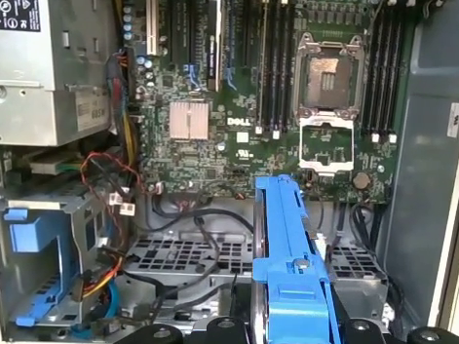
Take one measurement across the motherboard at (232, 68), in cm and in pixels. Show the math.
True size ≈ 32.1 cm
Opposite edges: (130, 66), (406, 73)
Size in pixels = √((406 − 130)² + (73 − 66)²) = 276 px
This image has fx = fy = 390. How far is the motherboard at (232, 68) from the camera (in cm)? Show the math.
Distance from the camera = focal length × true size / size in pixels = 390 × 32.1 / 276 = 45.4 cm
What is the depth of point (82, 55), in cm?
34.7
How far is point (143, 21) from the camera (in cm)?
42.6
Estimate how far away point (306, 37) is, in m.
0.438
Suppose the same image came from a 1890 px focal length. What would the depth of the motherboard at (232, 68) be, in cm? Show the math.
Distance from the camera = focal length × true size / size in pixels = 1890 × 32.1 / 276 = 219.8 cm
